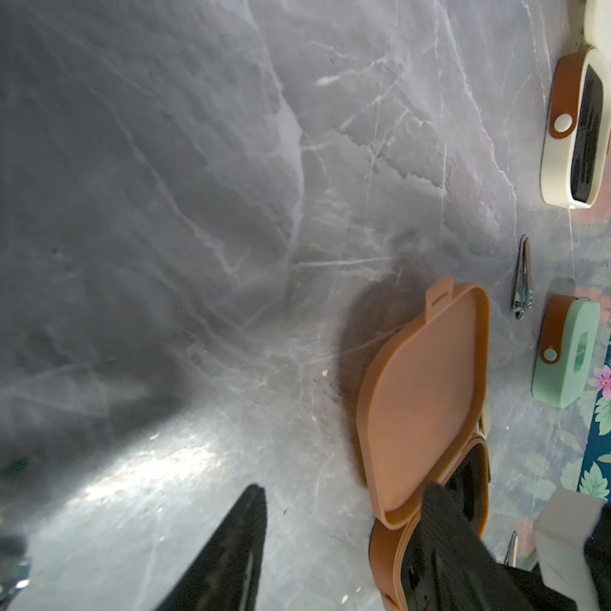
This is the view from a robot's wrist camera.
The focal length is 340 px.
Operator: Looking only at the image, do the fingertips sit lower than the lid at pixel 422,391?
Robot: yes
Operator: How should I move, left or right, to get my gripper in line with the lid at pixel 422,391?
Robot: right
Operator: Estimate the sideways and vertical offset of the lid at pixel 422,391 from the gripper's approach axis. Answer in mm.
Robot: 38 to the right and 30 down
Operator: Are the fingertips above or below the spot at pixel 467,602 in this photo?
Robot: above
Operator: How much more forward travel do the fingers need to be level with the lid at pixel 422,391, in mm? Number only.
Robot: 80
